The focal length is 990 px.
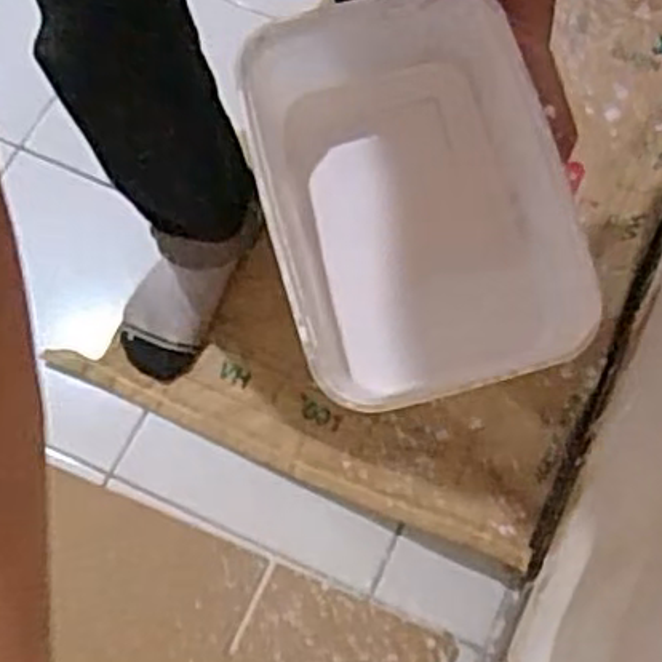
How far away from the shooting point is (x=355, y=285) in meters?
0.437

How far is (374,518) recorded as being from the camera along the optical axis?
1045 millimetres

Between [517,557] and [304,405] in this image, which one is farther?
[304,405]

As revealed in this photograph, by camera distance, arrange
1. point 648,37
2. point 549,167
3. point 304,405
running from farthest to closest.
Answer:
point 648,37 > point 304,405 > point 549,167

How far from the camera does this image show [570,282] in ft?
1.314

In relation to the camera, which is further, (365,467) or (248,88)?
(365,467)

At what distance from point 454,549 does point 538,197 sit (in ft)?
2.232

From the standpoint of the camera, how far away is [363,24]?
428 mm

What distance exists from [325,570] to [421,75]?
0.679 meters

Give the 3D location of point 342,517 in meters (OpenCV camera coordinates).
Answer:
(0.015, 0.197, 1.050)

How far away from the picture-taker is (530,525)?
3.250 ft

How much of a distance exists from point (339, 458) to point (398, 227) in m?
0.639

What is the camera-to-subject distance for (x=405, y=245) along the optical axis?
0.440 meters

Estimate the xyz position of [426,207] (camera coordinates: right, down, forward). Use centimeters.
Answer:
(4.4, -5.6, 44.5)

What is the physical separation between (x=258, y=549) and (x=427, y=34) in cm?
71.4

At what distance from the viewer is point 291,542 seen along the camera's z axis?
1.039 meters

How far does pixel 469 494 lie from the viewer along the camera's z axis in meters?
1.002

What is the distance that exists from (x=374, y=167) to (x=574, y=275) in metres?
0.109

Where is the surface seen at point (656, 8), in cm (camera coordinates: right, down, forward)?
(42.8, -42.2, 127.1)

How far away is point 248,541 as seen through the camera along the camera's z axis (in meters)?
1.038

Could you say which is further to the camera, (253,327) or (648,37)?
(648,37)

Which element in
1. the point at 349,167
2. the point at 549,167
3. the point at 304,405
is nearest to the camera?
the point at 549,167

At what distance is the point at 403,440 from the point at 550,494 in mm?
166
